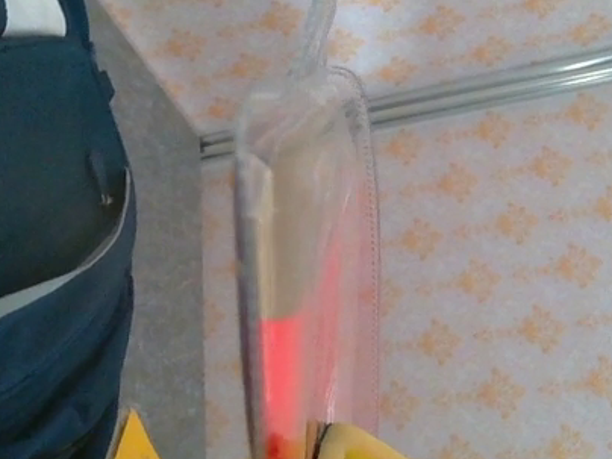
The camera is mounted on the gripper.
1. depth from camera for the surface at (82, 276)
I need it in inches.
12.4 inches
2. depth from camera for the surface at (585, 326)
I need it in inches.
28.3 inches
3. depth from camera for the surface at (341, 437)
I need it in inches.
3.4 inches
4. depth from camera for the surface at (274, 44)
I need it in inches.
29.6 inches
5. depth from camera for the surface at (99, 318)
I need it in inches.
13.7 inches
6. depth from camera for the surface at (429, 426)
I need it in inches.
28.0 inches
7. How far would I have to move to get from the surface at (274, 44) to the surface at (99, 318) in a straight line? I need it in inches.
19.7 inches
